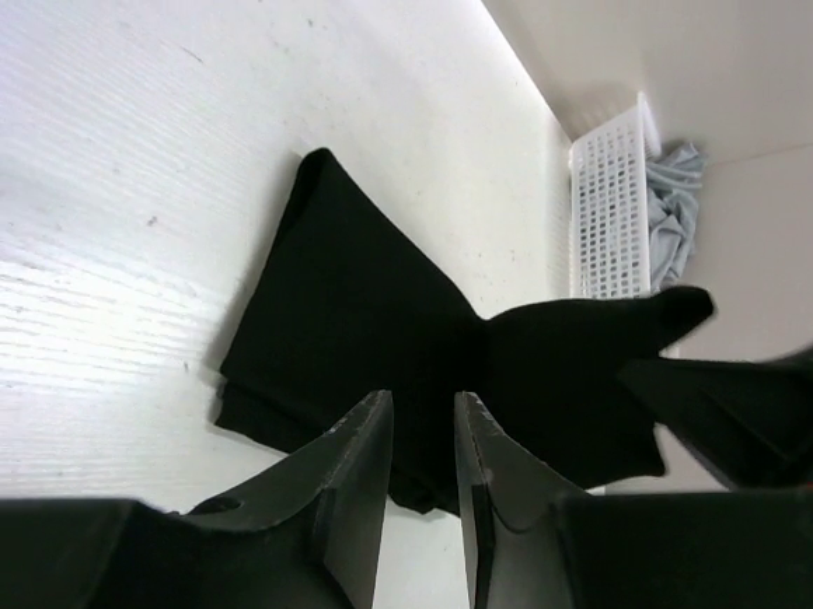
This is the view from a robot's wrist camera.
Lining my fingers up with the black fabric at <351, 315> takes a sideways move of 2 inches left.
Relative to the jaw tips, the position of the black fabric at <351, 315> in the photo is higher.
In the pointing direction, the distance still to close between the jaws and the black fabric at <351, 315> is 5 inches.
